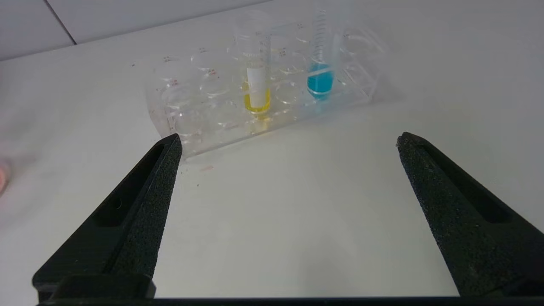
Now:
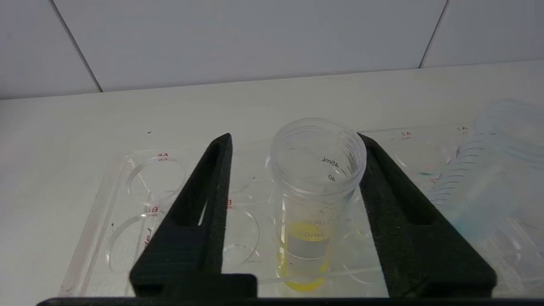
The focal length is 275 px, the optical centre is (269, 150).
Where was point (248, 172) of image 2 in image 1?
[215, 78]
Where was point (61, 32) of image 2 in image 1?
out of view
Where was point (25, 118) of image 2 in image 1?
[24, 73]
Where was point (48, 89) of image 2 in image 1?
[32, 47]
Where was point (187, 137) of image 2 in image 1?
[164, 65]
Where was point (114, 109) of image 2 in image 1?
[97, 55]
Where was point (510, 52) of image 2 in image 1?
out of view
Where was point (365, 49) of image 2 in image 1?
out of view
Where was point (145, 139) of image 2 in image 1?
[133, 71]
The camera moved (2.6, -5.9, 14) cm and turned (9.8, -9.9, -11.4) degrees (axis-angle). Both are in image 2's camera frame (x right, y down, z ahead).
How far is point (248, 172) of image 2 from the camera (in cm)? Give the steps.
Same point in image 1: (215, 78)
Lens distortion: small
Without the rotation = (215, 78) rotated by (-9.8, 9.9, 11.4) degrees = (274, 123)
Disparity in y = 123 - 172 = -49 px
Pixels from centre = 123 - 150 = -27 px
Depth = (focal length * move down - pixels from centre * move ahead) / disparity = (275 * (-5.9) - (-27) * 14) / (-49) = (-1622.5 - (-378)) / (-49) = -1244.5 / (-49) = 25.4 cm
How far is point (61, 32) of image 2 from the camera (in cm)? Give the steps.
Same point in image 1: out of view, so can't triangulate
Estimated depth: about 27.9 cm
